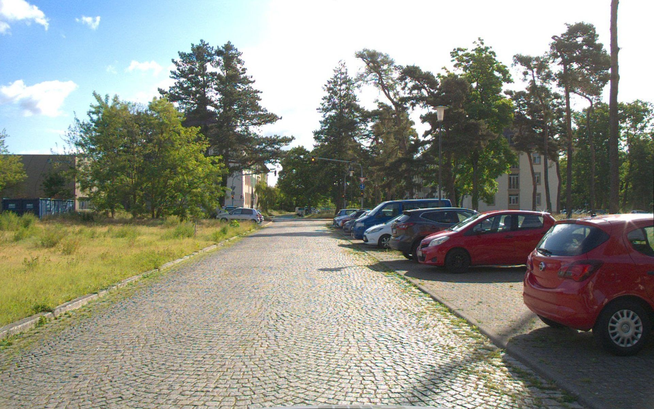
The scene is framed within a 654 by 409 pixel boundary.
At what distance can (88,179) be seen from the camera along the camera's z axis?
1718 inches

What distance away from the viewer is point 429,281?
1222cm

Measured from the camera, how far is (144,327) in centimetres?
727

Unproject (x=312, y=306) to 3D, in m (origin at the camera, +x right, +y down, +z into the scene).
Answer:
(-0.32, 1.58, 8.64)

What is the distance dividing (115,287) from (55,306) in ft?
7.91

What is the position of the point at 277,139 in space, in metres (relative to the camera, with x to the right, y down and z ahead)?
(-6.89, -7.38, 69.03)

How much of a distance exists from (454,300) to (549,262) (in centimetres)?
306

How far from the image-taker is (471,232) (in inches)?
536

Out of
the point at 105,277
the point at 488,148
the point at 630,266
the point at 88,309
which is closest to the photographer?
the point at 630,266

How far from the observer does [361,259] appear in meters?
17.9

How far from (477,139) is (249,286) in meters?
41.6

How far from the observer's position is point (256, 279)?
12.1 m

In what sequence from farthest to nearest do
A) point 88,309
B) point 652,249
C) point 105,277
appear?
1. point 105,277
2. point 88,309
3. point 652,249

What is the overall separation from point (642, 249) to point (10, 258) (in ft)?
56.1

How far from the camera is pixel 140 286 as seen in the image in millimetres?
11612

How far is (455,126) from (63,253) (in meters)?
37.1

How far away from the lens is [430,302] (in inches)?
379

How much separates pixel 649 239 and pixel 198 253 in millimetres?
15148

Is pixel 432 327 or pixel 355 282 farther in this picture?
pixel 355 282

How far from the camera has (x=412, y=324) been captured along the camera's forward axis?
7.55 metres

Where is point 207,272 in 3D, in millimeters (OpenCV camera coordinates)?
(-3112, 1678, 13665)

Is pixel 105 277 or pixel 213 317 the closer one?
pixel 213 317

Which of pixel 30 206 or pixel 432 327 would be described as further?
pixel 30 206
